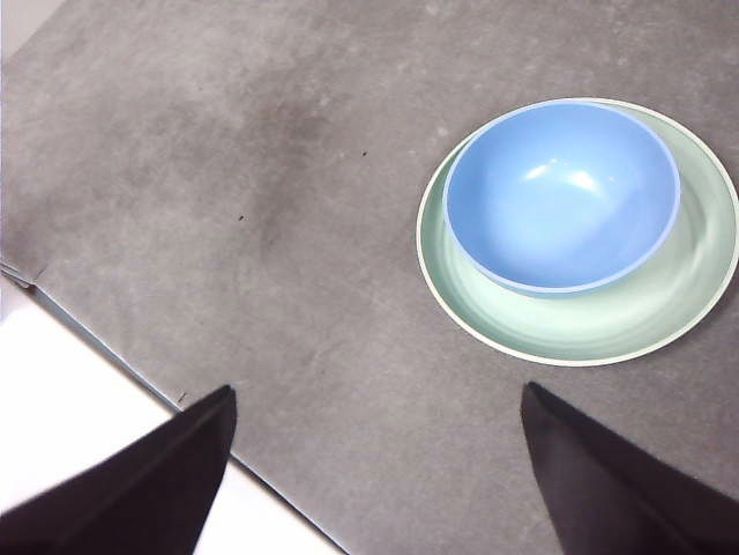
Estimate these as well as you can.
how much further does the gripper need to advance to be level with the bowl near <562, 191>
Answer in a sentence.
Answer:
Moving straight along its axis, the tool tip reaches the level of the bowl near <562, 191> after 27.0 cm.
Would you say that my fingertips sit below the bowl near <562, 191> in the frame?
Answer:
Yes.
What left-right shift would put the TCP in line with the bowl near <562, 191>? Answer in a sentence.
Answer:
In the left-right direction, the bowl near <562, 191> is displaced from the claw by 13.3 cm right.
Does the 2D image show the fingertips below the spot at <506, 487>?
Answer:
No.
